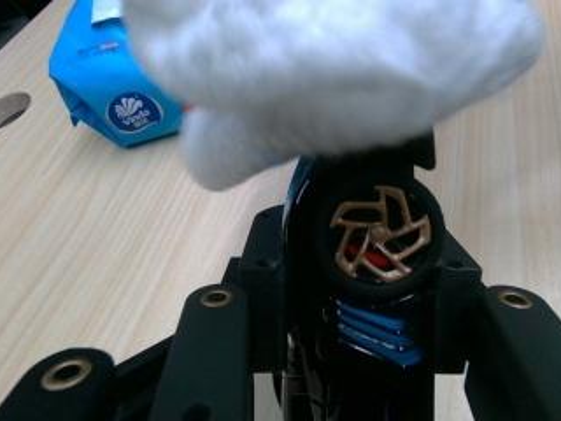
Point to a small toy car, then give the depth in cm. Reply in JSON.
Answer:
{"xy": [381, 232], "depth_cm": 7.9}

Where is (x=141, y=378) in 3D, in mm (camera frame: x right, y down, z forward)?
(-24, 29, 67)

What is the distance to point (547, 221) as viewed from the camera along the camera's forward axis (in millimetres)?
180

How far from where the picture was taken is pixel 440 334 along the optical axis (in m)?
0.074

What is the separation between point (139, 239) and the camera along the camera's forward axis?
0.776ft

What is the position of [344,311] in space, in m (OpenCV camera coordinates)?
(0.013, 0.021, 0.078)

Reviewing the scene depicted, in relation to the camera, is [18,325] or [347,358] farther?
[18,325]

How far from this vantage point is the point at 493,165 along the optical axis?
205 millimetres

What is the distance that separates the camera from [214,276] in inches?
8.25

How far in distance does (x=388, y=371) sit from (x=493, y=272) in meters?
0.125

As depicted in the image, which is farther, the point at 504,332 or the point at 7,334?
the point at 7,334

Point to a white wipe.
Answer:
(332, 71)

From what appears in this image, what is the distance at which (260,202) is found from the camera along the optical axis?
23.0 cm

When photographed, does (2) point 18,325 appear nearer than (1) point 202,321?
No

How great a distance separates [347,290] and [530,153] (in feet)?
0.606

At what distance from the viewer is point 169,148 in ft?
0.904

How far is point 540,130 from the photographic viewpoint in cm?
21.0

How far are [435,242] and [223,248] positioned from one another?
15.7cm

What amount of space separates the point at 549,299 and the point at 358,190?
0.459 feet
